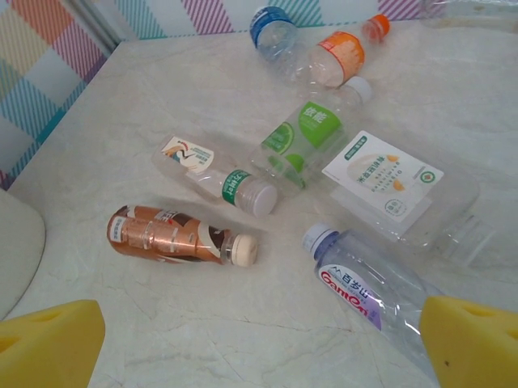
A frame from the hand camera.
**Question:** From the camera's view, if a tape measure were pulled out from the gripper to reach the green-labelled bottle @ (303, 133), which way would it extend, right or left? Format: JSON
**Answer:** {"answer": "right"}

**Question:** In standard image pixel coordinates, would the check x(the blue-labelled bottle @ (276, 33)) > x(the copper-labelled bottle @ (175, 236)) pass? Format: JSON
**Answer:** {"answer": "yes"}

**Question:** Which way should the gripper move sideways to back away from the orange-labelled bottle @ (344, 52), left or right, from the camera's view? Format: JSON
**Answer:** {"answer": "left"}

**Question:** To correct an aim that landed on the green-labelled bottle @ (303, 133) when the copper-labelled bottle @ (175, 236) was the target, which way in the image should it move, left or right? Format: JSON
**Answer:** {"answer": "left"}

**Question:** I want a half-size crop that includes the orange-labelled bottle @ (344, 52). Which half do I discard, right or left? Format: JSON
**Answer:** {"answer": "left"}

